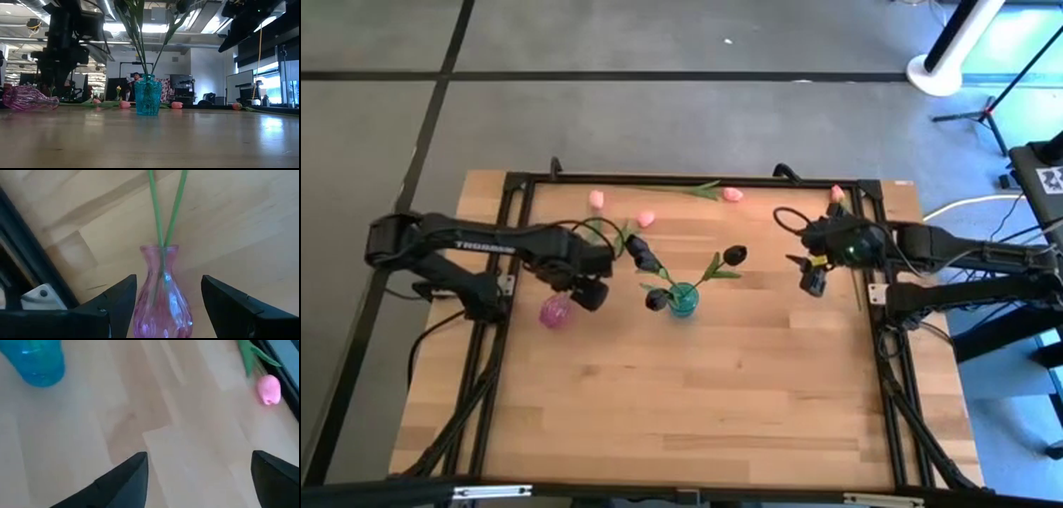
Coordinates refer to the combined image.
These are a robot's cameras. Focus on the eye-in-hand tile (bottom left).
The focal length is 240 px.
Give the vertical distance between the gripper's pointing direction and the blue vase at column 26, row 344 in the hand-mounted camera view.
up: 0.048 meters
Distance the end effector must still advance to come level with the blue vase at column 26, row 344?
around 0.168 meters
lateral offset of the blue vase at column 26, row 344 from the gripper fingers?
left: 0.166 meters
